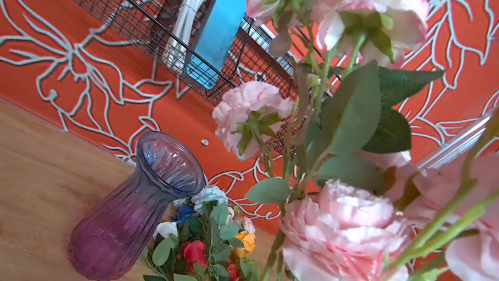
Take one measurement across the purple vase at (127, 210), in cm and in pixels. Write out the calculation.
True span ≈ 23.1 cm
Opposite edges: (76, 269), (185, 147)
Apparent span = √((185 - 76)² + (269 - 147)²) = 164 px
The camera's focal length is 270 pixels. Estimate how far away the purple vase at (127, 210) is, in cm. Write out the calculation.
Depth = focal length × true span / apparent span = 270 × 23.1 / 164 = 38.0 cm
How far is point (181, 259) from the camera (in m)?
0.489
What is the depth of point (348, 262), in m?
0.129
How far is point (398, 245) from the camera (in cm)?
13.6
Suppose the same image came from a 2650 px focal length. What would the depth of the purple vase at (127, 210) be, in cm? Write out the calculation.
Depth = focal length × true span / apparent span = 2650 × 23.1 / 164 = 373.3 cm
